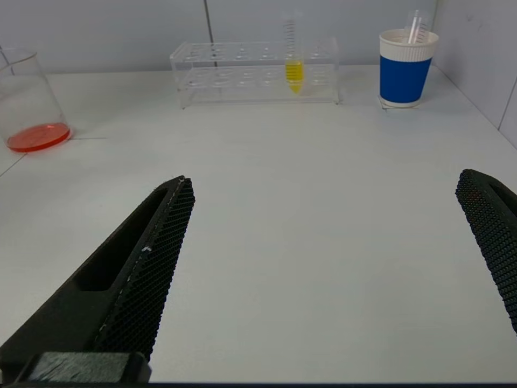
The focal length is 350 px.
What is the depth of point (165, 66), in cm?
67.4
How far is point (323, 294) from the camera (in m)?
0.25
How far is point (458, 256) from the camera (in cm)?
27.7
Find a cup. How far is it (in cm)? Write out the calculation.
Position in the image: (404, 57)
Edge pixels: (409, 43), (409, 106)
Apparent size = 106 − 43 = 63 px
Real size ≈ 8.6 cm
Depth = focal length × real size / apparent size = 350 × 8.6 / 63 = 47.8 cm
